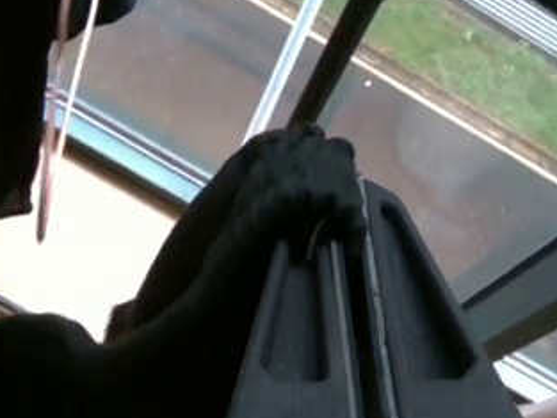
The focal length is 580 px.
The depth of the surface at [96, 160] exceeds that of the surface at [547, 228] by thirty-four centimetres.
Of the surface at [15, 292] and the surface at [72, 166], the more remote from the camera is the surface at [72, 166].
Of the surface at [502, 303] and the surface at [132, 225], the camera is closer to the surface at [502, 303].
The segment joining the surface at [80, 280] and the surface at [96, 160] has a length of thirty-three centimetres.
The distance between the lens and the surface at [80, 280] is one hundred twenty-nine centimetres.
